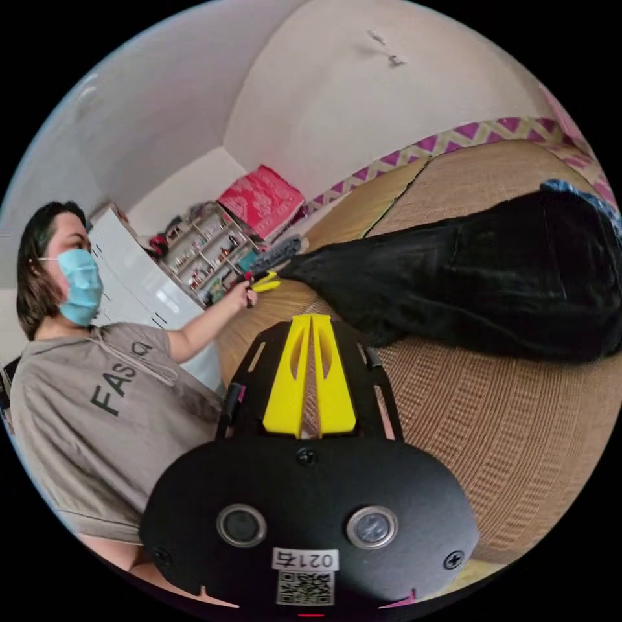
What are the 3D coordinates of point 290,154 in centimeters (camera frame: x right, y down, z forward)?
(-37.0, -258.9, 226.1)

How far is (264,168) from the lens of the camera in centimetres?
270.8

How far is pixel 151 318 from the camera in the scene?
2.176m

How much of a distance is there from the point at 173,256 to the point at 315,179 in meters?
2.843

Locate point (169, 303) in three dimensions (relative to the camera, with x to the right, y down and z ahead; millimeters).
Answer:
(-2224, -213, 2339)

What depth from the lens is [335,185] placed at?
2.398m

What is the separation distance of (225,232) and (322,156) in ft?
7.160

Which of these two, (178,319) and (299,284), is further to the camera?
(178,319)

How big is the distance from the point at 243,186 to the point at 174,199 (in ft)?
4.635

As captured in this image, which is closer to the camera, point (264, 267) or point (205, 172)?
point (264, 267)

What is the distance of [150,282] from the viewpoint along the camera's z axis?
2.110 metres

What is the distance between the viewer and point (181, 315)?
246.6 cm

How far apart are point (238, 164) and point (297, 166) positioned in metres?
1.580

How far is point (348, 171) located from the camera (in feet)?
6.792

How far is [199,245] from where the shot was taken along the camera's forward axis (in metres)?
2.910

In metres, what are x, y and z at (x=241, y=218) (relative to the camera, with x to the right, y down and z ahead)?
(-1.223, -1.676, 2.759)

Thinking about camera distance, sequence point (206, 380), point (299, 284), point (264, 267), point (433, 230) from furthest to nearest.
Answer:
1. point (206, 380)
2. point (264, 267)
3. point (299, 284)
4. point (433, 230)

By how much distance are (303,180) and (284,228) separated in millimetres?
916

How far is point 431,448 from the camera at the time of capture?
0.172 meters

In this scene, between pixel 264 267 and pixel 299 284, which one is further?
pixel 264 267

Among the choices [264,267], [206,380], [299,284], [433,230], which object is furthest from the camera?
[206,380]

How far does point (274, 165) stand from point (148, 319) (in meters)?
3.329

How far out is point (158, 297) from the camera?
221.9cm
